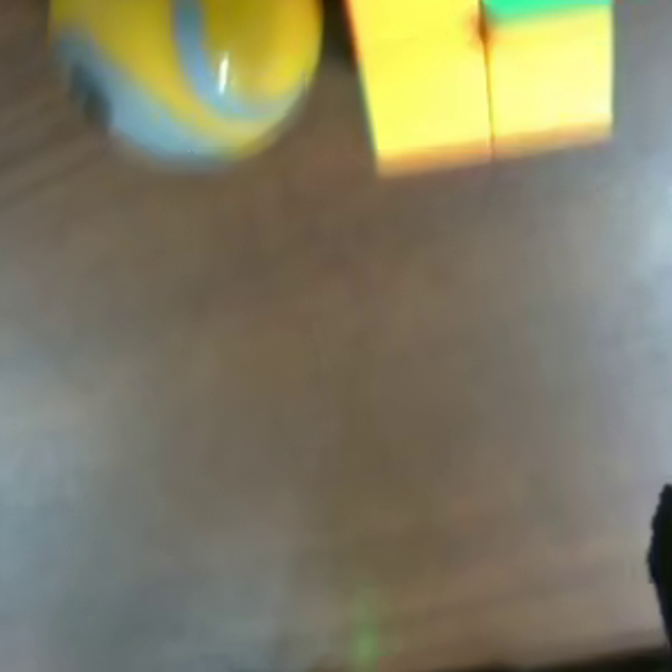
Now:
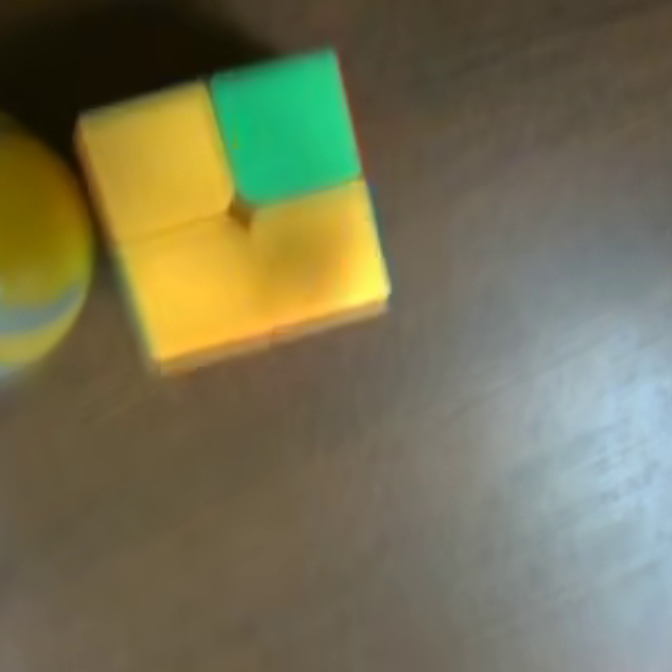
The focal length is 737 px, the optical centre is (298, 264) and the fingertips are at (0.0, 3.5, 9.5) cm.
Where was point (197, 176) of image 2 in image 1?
out of view
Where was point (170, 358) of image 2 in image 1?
[392, 154]
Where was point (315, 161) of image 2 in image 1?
out of view
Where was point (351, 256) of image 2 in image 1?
[582, 80]
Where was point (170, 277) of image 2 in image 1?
[403, 81]
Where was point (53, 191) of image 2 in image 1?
out of view
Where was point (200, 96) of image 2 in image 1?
out of view
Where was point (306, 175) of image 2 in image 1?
out of view
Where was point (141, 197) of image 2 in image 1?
[387, 4]
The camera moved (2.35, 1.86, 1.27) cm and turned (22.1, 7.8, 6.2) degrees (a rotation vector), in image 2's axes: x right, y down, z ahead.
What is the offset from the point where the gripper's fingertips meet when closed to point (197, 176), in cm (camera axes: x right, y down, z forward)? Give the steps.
In image 1: out of view, so can't triangulate
Depth ≈ 13.6 cm
Right of the camera = (x − centre x) × depth / focal length = (197 − 298) × 13.6 / 737 = -1.9 cm
Down from the camera = (y − centre y) × depth / focal length = (176 − 264) × 13.6 / 737 = -1.6 cm
Offset = (right, down, depth) − fingertips = (-1.9, -1.6, 13.6) − (0.0, 3.5, 9.5) = (-1.9, -5.1, 4.1) cm
Between the fingers? no
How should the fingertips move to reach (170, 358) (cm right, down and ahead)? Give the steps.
In image 1: (392, 154)
Lens distortion: small
With the camera's turn undone = (392, 154) rotated by (-22.1, -7.8, -6.2) degrees = (294, 438)
Shift in x = 294 − 170 = 124 px
Pixels from centre = 294 − 298 = -4 px
Depth = (focal length × move right − pixels from centre × move ahead) / shift = (737 × 2.35 − (-4) × 1.27) / 124 = (1731.95 − (-5.08)) / 124 = 1737.03 / 124 = 14.0 cm
Right of the camera = (x − centre x) × depth / focal length = (170 − 298) × 14.0 / 737 = -2.4 cm
Down from the camera = (y − centre y) × depth / focal length = (358 − 264) × 14.0 / 737 = 1.8 cm
Offset = (right, down, depth) − fingertips = (-2.4, 1.8, 14.0) − (0.0, 3.5, 9.5) = (-2.4, -1.7, 4.5) cm
Between the fingers? no
